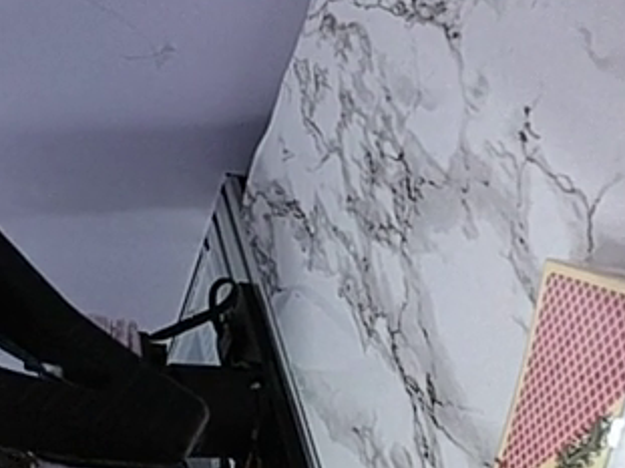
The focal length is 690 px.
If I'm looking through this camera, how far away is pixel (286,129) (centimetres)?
I'd estimate 48.4 centimetres.

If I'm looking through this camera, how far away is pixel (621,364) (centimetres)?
I'd estimate 17.9 centimetres.

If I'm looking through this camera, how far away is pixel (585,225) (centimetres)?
I'd estimate 22.4 centimetres.

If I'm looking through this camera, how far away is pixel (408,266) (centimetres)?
I'd estimate 32.5 centimetres.

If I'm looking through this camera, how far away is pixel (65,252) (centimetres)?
I'd estimate 61.4 centimetres.

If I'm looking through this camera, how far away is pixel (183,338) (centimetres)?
I'd estimate 61.5 centimetres.

